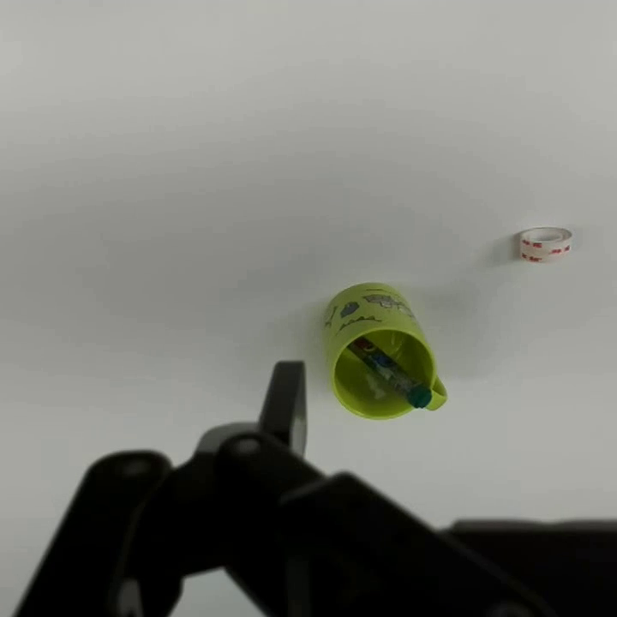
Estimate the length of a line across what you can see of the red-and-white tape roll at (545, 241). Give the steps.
Actual size ≈ 4.2 cm
Opposite edges: (520, 244), (572, 244)
Apparent size = 572 − 520 = 52 px
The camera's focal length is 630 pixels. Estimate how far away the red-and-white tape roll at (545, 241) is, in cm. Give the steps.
Depth = focal length × actual size ÷ apparent size = 630 × 4.2 ÷ 52 = 50.9 cm
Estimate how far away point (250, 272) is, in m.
0.549
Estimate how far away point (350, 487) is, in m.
0.097
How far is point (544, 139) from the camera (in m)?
0.532
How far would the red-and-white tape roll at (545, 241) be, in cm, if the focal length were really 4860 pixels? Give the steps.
Depth = focal length × actual size ÷ apparent size = 4860 × 4.2 ÷ 52 = 392.5 cm
